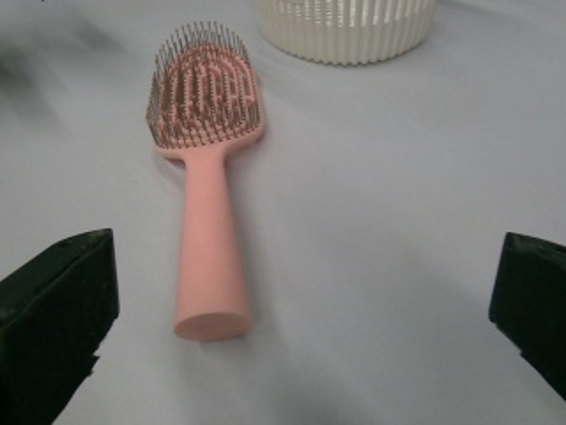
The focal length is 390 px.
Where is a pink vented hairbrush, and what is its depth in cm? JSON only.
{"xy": [204, 115], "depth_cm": 24.1}
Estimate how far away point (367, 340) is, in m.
0.15
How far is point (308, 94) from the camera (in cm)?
26.9
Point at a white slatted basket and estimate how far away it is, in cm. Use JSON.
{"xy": [331, 30], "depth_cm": 26.3}
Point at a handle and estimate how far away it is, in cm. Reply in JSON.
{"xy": [214, 317], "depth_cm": 14.3}
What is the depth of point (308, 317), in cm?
16.4
